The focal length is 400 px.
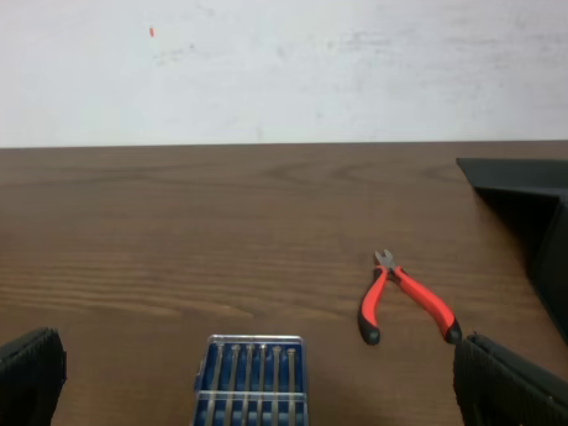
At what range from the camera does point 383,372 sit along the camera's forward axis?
10.98 inches

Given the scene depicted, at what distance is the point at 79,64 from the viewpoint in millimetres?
568

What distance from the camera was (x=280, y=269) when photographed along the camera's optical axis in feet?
1.220

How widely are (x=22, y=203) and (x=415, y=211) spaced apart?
0.479m

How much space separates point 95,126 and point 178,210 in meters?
0.269

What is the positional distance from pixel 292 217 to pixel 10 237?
31.2cm

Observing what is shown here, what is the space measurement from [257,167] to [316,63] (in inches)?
6.48

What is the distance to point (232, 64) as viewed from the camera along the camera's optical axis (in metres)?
0.560

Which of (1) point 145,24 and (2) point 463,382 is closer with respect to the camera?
(2) point 463,382

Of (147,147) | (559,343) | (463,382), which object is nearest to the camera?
(463,382)

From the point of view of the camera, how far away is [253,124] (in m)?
0.604

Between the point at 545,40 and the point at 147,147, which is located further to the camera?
the point at 147,147

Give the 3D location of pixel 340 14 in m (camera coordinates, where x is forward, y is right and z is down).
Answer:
(0.521, 0.072, -0.258)

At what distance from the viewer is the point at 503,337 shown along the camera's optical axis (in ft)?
0.993

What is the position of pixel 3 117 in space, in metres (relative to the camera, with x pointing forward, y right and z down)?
(0.616, -0.453, -0.153)

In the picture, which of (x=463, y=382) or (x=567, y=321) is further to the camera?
(x=567, y=321)

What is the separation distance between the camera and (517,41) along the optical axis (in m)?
0.530

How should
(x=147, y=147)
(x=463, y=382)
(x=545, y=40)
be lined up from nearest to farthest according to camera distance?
1. (x=463, y=382)
2. (x=545, y=40)
3. (x=147, y=147)

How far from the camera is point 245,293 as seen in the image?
1.138ft

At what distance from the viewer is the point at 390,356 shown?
0.950 feet

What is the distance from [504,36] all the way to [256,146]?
0.360 metres

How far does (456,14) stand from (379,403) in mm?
480

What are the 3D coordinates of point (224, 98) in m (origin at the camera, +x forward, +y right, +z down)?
(0.585, -0.089, -0.169)
